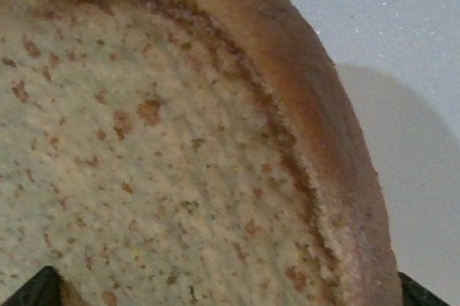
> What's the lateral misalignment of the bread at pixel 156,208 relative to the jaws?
1.2 cm to the left
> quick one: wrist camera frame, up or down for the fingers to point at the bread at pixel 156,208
up
